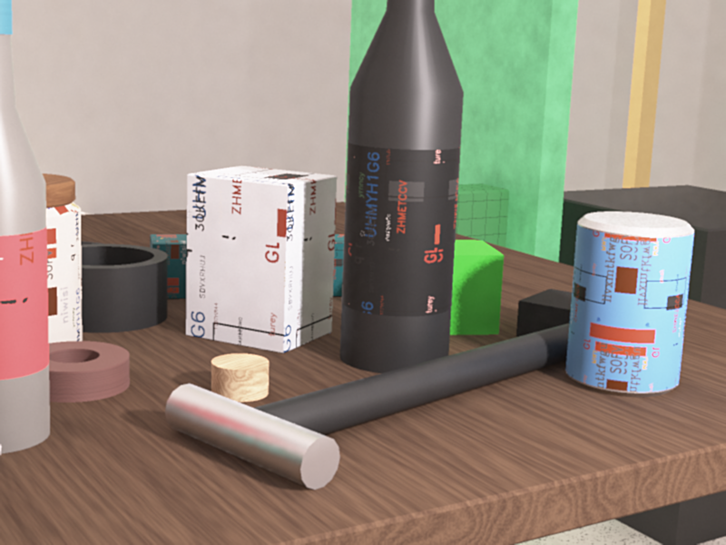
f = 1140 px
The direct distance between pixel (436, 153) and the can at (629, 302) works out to 15.5 cm.
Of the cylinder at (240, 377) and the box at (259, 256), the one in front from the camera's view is the cylinder.
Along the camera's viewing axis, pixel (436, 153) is 73.4 cm out.
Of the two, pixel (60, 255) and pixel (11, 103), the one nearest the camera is pixel (11, 103).
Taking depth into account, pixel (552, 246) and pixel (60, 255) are 142.4 cm apart.
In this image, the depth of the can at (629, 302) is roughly 71.6 cm.
